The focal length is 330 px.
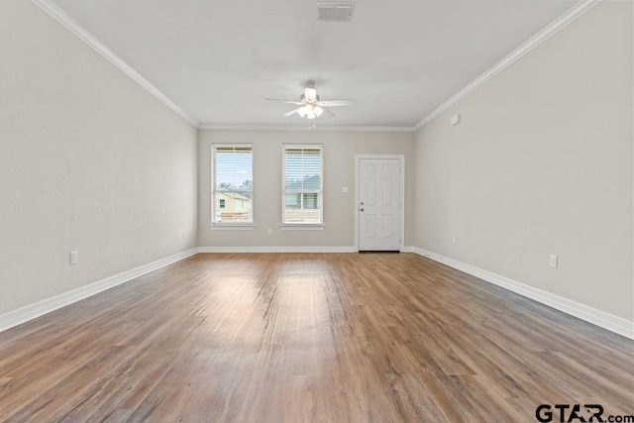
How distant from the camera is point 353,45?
364cm

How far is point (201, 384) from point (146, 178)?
386cm

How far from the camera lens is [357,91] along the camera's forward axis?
5094mm

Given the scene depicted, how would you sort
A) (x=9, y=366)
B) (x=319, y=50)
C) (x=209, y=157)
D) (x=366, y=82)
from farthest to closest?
(x=209, y=157)
(x=366, y=82)
(x=319, y=50)
(x=9, y=366)

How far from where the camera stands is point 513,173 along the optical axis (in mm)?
3799

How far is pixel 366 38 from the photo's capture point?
11.4 ft

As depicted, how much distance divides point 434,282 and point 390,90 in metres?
2.90

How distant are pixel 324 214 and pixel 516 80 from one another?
14.4 ft

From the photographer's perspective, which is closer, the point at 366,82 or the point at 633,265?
the point at 633,265

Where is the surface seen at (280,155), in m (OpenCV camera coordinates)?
(-0.79, -1.23, 7.24)

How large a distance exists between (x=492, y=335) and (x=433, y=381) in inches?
36.1

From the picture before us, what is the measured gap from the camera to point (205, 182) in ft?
23.5

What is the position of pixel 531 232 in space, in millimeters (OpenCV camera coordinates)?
(2250, 218, 3473)

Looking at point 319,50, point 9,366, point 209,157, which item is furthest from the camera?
point 209,157

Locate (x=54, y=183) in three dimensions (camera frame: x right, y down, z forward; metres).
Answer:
(-2.39, -0.25, 3.01)

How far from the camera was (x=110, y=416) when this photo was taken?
4.68ft

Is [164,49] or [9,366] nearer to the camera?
[9,366]

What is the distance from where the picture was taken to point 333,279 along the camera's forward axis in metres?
4.33

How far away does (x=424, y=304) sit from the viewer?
3.15m

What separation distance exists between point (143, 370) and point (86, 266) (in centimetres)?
218

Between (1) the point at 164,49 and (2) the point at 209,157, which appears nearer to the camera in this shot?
(1) the point at 164,49

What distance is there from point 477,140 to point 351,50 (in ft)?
7.30

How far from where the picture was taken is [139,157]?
4594 millimetres
